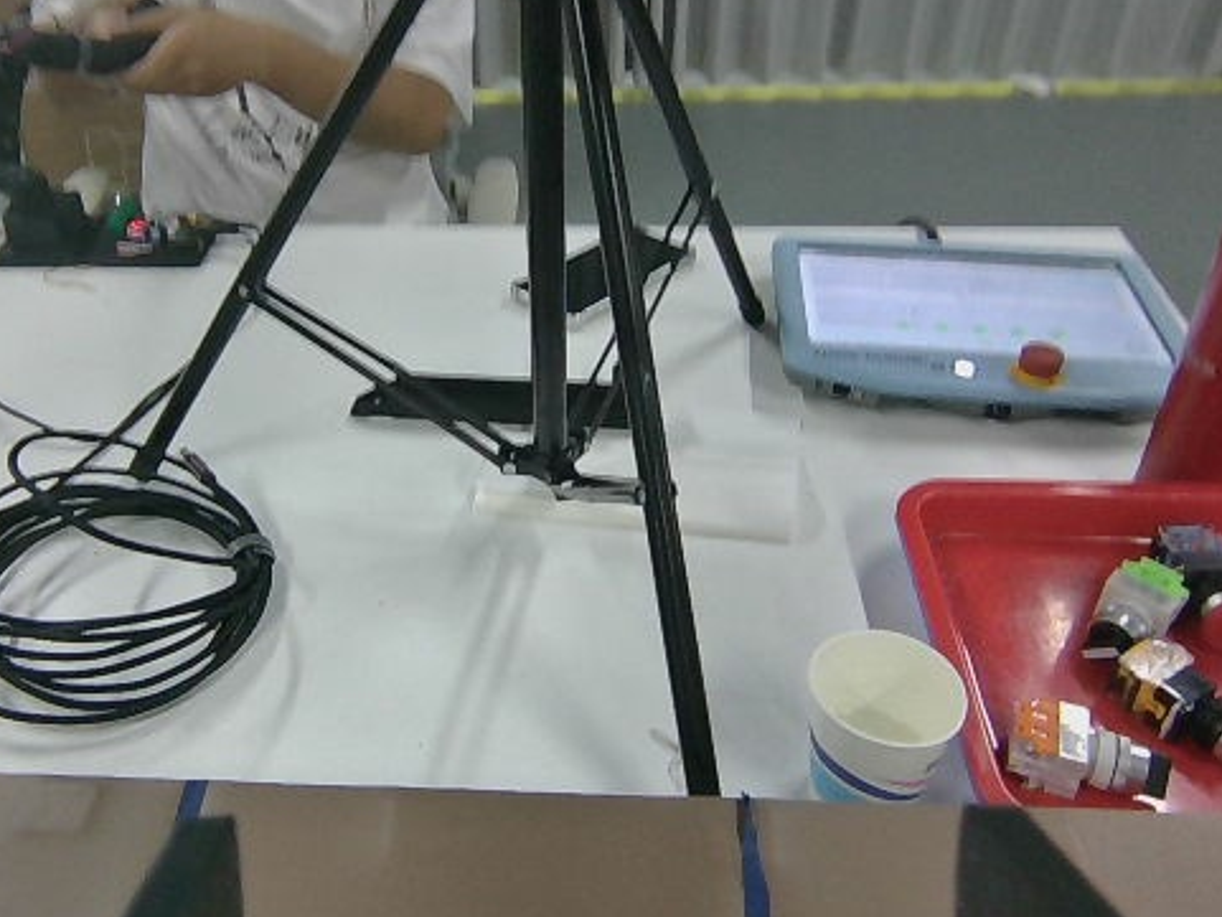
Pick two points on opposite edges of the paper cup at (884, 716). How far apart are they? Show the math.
Actual span: about 6.8 cm
Edges: (809, 716), (964, 716)
Span in the image = 964 - 809 = 155 px
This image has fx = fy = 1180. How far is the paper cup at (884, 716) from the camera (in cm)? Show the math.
Depth = focal length * actual span / span in the image = 1180 * 6.8 / 155 = 51.8 cm
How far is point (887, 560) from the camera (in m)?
0.736
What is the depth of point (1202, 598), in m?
0.655
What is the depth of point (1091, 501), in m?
0.718
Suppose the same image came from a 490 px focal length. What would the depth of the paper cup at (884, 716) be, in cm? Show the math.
Depth = focal length * actual span / span in the image = 490 * 6.8 / 155 = 21.5 cm
